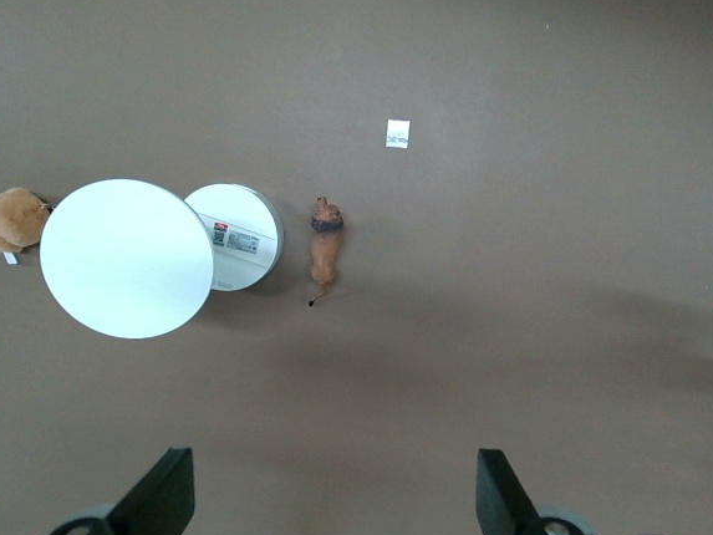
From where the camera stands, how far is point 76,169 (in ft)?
1.82

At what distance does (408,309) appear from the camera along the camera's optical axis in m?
0.57

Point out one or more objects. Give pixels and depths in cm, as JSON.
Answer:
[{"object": "small tag", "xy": [397, 134], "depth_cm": 53.9}]

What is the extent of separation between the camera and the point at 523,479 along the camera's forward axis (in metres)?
0.60

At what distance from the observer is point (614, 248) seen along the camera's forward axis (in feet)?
1.80

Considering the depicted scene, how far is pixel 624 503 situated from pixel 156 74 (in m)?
0.77

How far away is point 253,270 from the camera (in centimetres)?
53.4

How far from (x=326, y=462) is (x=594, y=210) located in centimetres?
44.2

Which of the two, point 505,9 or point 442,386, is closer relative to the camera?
point 505,9

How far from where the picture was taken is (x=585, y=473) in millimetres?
594

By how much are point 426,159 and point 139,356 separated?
0.41 m

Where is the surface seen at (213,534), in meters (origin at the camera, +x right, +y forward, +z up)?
(-0.187, 0.624, -0.350)

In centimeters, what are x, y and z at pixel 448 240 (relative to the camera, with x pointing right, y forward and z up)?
(10.6, 55.5, 3.1)

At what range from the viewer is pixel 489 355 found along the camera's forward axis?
57.4 centimetres

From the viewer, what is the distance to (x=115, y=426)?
0.60 m

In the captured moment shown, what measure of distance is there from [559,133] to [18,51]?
1.978ft

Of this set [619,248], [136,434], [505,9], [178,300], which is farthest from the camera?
[136,434]

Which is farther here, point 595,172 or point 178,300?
point 595,172
